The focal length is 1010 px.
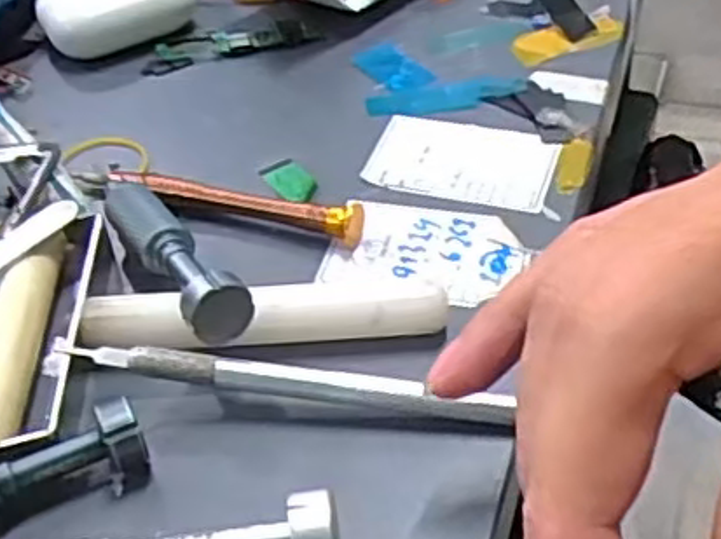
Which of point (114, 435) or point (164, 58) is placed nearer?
point (114, 435)

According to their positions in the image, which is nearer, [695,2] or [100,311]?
[100,311]

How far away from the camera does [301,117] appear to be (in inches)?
14.32

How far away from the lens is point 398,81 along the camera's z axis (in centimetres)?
37.1

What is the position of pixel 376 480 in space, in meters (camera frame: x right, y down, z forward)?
(0.004, 0.051, 0.246)

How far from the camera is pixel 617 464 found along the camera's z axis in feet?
0.518

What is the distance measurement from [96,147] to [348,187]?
92 mm

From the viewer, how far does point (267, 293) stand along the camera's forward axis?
0.893 feet

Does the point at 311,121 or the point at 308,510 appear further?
the point at 311,121

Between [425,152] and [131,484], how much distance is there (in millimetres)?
150

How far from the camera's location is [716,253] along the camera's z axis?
0.520 feet

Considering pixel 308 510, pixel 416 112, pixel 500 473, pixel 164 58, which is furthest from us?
pixel 164 58

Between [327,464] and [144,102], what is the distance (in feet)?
0.599

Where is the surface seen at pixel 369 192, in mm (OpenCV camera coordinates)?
(3, -25, 326)

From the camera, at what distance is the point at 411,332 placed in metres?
0.275

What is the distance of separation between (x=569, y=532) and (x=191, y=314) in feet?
0.417

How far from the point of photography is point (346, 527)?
23.6cm

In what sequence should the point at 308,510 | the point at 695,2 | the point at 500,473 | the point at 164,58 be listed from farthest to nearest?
the point at 695,2
the point at 164,58
the point at 500,473
the point at 308,510

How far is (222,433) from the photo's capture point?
0.852 ft

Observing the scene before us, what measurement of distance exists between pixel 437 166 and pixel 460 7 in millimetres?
105

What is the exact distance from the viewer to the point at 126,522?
24.1 centimetres

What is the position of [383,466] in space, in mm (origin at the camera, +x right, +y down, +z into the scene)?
(6, 48, 249)
